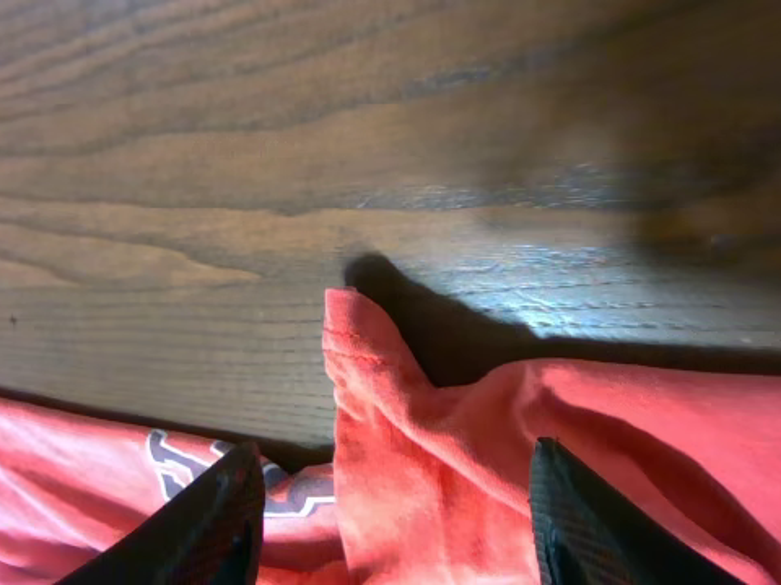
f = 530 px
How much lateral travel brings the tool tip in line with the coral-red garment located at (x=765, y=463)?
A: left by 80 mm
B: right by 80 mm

B

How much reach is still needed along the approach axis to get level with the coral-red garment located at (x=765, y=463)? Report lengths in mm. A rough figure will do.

16 mm

